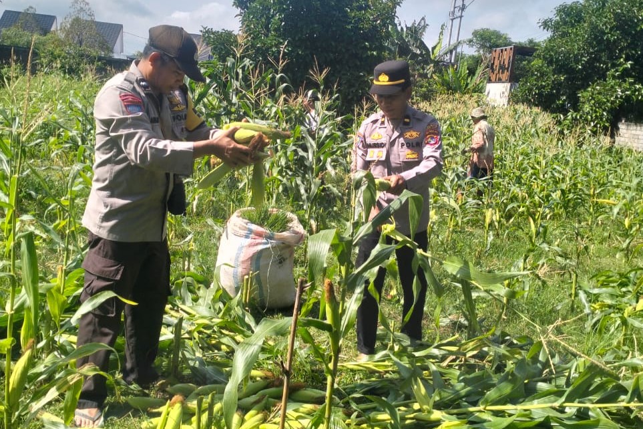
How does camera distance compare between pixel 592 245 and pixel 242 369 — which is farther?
pixel 592 245

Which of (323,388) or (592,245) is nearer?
(323,388)

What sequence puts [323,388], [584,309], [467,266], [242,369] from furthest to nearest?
[584,309], [323,388], [467,266], [242,369]

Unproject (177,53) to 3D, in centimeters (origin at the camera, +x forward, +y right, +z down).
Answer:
(257, -69, -77)

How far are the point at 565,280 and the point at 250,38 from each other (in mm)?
7315

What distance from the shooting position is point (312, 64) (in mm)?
10914

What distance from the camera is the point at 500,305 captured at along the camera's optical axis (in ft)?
14.4

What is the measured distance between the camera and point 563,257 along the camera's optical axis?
4.65m

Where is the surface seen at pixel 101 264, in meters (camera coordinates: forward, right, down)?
(2.63, -1.07, 0.24)

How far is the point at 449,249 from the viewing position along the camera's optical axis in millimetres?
6199

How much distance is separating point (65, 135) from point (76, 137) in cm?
49

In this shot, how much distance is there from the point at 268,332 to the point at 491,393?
1.13 meters

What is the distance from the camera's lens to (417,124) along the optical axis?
3.38m

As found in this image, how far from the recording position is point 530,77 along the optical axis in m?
19.0

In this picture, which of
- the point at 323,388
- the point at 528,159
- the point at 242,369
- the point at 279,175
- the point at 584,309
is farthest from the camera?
the point at 528,159

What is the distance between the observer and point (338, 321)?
6.63ft

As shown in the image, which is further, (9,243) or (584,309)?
(584,309)

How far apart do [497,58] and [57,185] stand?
27.7 m

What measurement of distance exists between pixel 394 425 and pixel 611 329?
7.03 feet

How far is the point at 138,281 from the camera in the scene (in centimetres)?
297

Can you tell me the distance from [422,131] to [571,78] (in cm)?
1726

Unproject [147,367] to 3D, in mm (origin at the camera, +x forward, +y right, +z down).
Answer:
(3008, -970, 853)

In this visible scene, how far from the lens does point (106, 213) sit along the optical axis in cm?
262
